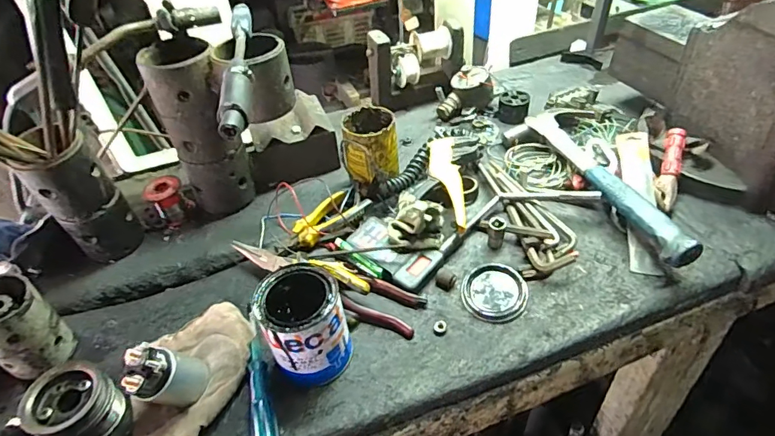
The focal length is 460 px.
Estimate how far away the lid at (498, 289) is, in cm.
55.2
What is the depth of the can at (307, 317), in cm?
48.7
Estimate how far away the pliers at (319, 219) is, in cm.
62.9
